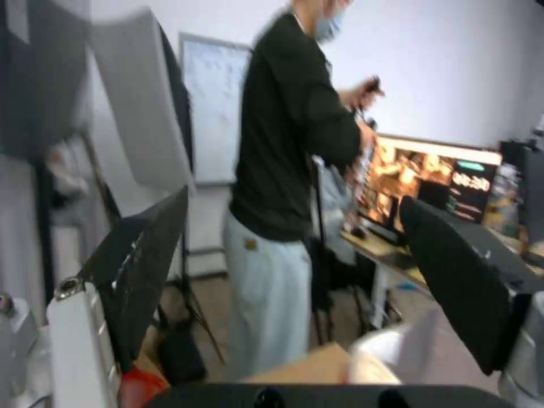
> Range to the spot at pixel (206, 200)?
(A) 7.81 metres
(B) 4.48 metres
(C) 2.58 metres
(C) 2.58 metres
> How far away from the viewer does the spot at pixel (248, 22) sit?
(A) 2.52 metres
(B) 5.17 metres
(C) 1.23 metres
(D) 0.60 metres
(A) 2.52 metres
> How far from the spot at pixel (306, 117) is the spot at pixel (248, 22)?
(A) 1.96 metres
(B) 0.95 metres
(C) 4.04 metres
(A) 1.96 metres
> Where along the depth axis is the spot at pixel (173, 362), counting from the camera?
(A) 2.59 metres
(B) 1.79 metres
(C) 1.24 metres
(B) 1.79 metres
